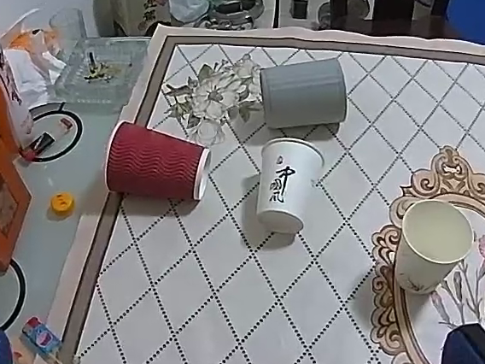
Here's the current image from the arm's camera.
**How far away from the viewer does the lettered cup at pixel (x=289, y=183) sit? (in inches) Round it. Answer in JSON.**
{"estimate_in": 22}

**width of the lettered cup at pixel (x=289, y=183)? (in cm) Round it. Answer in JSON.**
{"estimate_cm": 6}

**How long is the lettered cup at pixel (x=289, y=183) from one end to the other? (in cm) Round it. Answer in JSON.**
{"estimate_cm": 10}

